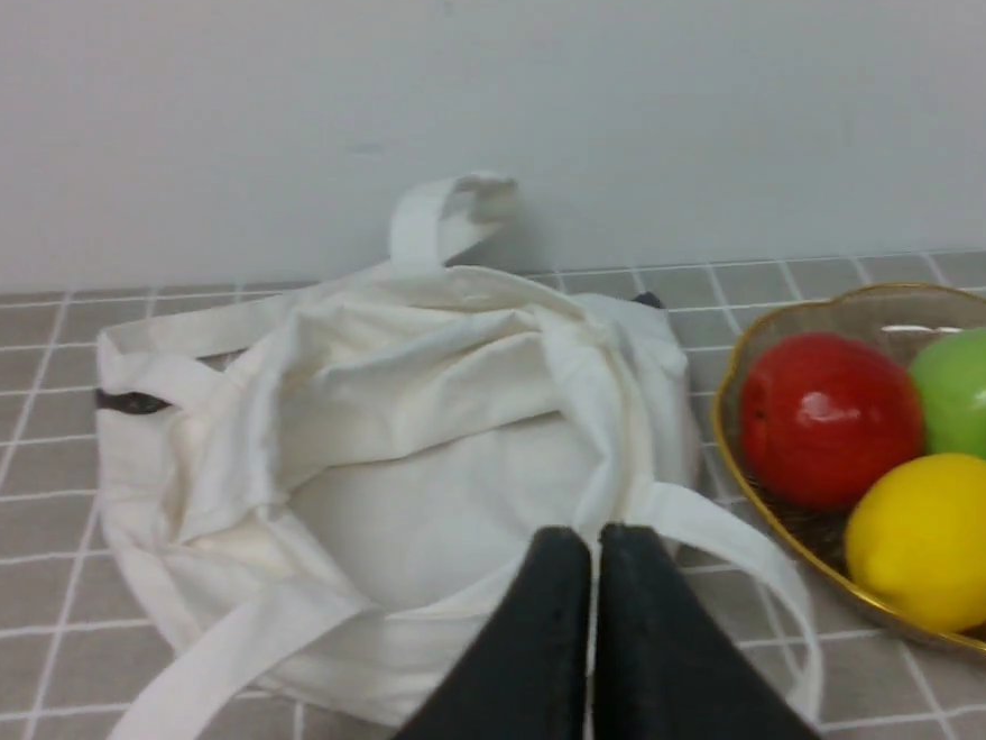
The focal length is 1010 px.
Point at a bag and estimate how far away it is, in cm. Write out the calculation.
Pixel: (412, 413)
Endpoints: (101, 518), (686, 397)
Size in pixels = √((686 - 101)² + (518 - 397)²) = 597 px
Physical size ≈ 25.6 cm
Distance from the camera = focal length · physical size / size in pixels = 1010 · 25.6 / 597 = 43.3 cm
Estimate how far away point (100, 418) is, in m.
0.489
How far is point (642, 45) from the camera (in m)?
0.552
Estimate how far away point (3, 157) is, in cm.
54.0
